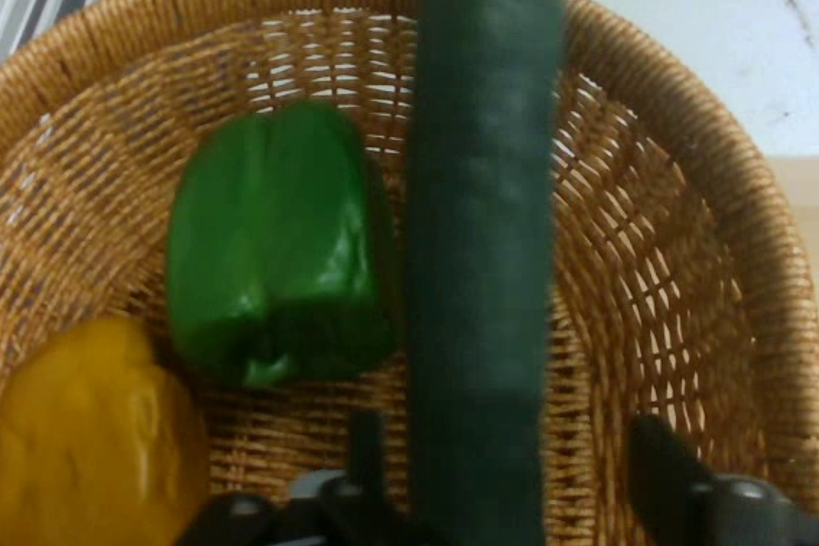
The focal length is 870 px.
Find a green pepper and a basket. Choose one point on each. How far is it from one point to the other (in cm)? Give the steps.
Green pepper: at (282, 247), depth ≈ 23.6 cm
Basket: at (649, 239), depth ≈ 25.6 cm
Difference across the image ≈ 10.5 cm
Depth difference = 25.6 - 23.6 = 2.0 cm
Distance = √(difference across the image² + depth difference²) = √(10.5² + 2.0²) = 10.7 cm
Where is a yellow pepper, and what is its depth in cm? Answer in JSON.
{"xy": [91, 461], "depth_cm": 23.4}
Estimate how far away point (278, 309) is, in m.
0.232
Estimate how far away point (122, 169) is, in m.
0.307
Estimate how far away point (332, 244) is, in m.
0.234
